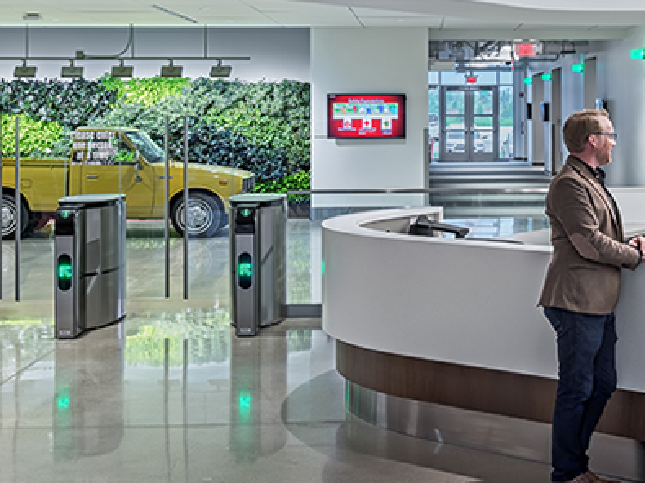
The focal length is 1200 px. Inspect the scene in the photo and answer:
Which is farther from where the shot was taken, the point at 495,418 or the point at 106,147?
the point at 106,147

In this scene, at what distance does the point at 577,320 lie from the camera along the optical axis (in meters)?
4.66

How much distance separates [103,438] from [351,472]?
1.38m

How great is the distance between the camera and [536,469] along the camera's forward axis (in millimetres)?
5219

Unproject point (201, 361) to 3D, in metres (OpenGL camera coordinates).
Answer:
(-0.73, -0.74, -7.81)

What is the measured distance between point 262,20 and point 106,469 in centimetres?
1047

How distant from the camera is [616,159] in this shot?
17.9 m

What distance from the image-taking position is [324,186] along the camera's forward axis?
16403 millimetres

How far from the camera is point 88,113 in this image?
716 inches

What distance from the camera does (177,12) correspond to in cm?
1421

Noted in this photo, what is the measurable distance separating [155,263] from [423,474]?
790 centimetres

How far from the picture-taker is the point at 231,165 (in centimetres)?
1787

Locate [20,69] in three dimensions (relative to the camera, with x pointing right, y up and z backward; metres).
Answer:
(-4.13, 2.42, -17.36)

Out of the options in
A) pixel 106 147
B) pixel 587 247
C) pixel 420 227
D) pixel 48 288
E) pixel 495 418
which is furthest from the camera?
pixel 106 147

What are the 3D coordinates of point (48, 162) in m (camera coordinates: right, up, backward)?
(-3.17, 0.95, -14.72)

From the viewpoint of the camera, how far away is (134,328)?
914 centimetres

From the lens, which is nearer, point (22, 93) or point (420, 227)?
point (420, 227)

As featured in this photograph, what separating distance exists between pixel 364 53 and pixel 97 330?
802 centimetres

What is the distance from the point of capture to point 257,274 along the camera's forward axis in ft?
28.6

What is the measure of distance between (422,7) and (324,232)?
3.24 metres

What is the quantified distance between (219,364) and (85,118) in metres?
11.2

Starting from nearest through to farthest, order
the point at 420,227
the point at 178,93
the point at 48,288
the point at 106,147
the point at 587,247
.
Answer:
the point at 587,247 → the point at 420,227 → the point at 48,288 → the point at 106,147 → the point at 178,93

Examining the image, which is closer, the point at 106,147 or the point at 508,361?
the point at 508,361
